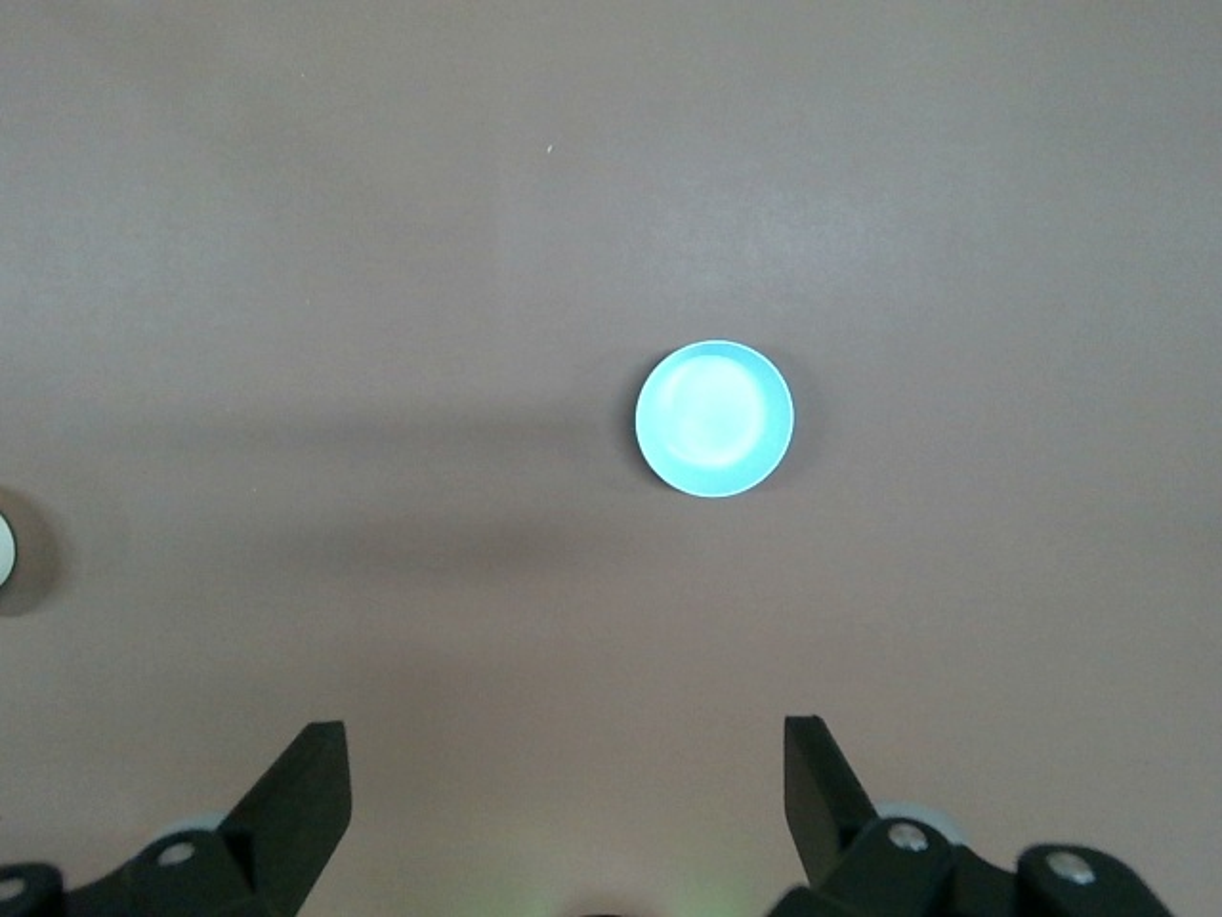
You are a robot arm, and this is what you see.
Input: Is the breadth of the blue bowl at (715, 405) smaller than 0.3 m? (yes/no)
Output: Yes
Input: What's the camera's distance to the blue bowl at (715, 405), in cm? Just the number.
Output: 59.8
